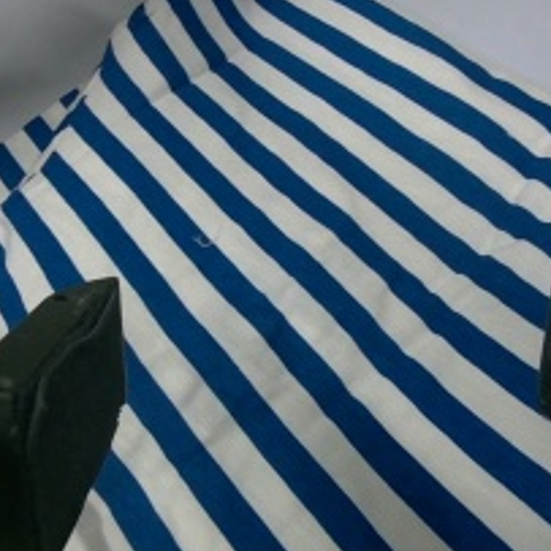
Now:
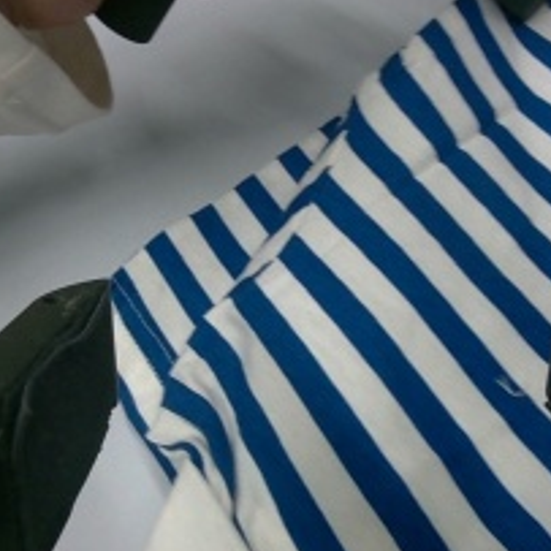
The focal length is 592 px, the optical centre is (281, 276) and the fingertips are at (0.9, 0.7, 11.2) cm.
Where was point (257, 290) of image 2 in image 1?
[21, 196]
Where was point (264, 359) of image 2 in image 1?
[20, 247]
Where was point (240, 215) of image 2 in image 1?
[24, 148]
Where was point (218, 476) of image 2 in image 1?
out of view
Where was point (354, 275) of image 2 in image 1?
[92, 174]
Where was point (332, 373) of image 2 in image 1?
[67, 245]
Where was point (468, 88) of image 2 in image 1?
[200, 34]
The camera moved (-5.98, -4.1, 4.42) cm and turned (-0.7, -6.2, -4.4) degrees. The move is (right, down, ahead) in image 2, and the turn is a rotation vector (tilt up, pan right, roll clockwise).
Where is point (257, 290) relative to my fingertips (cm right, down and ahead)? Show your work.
Same point in image 1: (21, 196)
Lens distortion: small
Without the rotation = (21, 196) rotated by (0.7, 6.2, 4.4) degrees = (101, 175)
Disparity in x = 101 - 257 = -156 px
Pixels from centre = 101 - 281 = -180 px
Depth = (focal length · move right - pixels from centre · move ahead) / disparity = (592 · (-5.98) - (-180) · 4.42) / (-156) = (-3540.16 - (-795.6)) / (-156) = -2744.56 / (-156) = 17.6 cm
Right of the camera = (x - centre x) · depth / focal length = (257 - 281) · 17.6 / 592 = -0.7 cm
Down from the camera = (y - centre y) · depth / focal length = (290 - 276) · 17.6 / 592 = 0.4 cm
From the fingertips = (right, down, depth) - fingertips = (-0.7, 0.4, 17.6) - (0.9, 0.7, 11.2) = (-1.6, -0.3, 6.4) cm
Between the fingers? no
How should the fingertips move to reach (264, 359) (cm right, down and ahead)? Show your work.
Same point in image 1: (20, 247)
Lens distortion: small
Without the rotation = (20, 247) rotated by (0.7, 6.2, 4.4) degrees = (96, 224)
Disparity in x = 96 - 264 = -168 px
Pixels from centre = 96 - 281 = -185 px
Depth = (focal length · move right - pixels from centre · move ahead) / disparity = (592 · (-5.98) - (-185) · 4.42) / (-168) = (-3540.16 - (-817.7)) / (-168) = -2722.46 / (-168) = 16.2 cm
Right of the camera = (x - centre x) · depth / focal length = (264 - 281) · 16.2 / 592 = -0.5 cm
Down from the camera = (y - centre y) · depth / focal length = (359 - 276) · 16.2 / 592 = 2.3 cm
From the fingertips = (right, down, depth) - fingertips = (-0.5, 2.3, 16.2) - (0.9, 0.7, 11.2) = (-1.4, 1.6, 5.0) cm
Between the fingers? no
